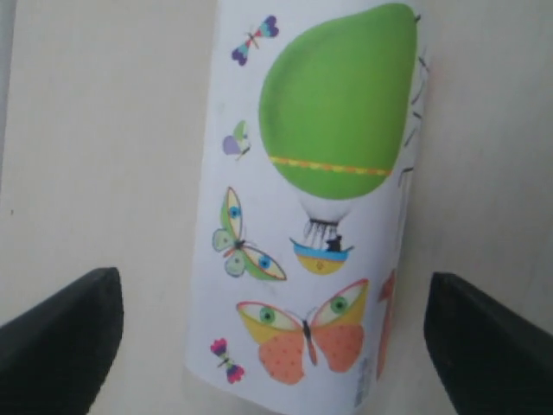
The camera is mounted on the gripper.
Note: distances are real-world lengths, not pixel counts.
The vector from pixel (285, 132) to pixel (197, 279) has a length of 5.2 cm.
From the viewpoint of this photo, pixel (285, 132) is 10.8 cm away.
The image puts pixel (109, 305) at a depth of 11.0 cm.
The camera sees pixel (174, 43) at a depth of 20.3 cm.
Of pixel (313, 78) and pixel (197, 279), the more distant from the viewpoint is pixel (197, 279).
